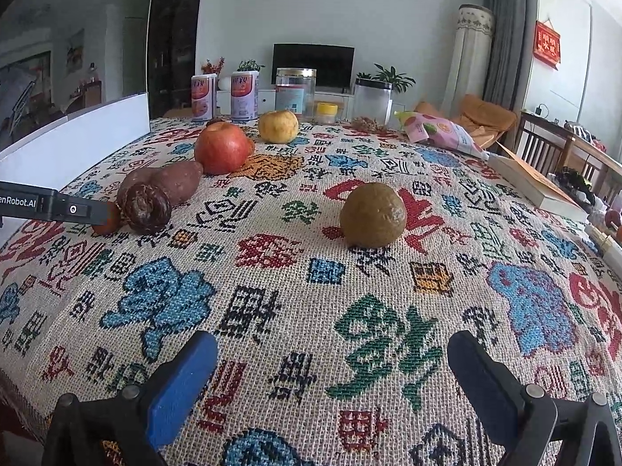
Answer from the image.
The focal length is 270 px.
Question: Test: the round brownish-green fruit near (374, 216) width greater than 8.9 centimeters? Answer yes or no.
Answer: no

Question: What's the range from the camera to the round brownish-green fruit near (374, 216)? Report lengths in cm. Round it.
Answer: about 18 centimeters

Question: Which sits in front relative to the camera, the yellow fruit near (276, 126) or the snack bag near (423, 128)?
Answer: the yellow fruit

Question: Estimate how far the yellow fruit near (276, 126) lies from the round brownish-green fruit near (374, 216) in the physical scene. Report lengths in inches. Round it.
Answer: about 11 inches

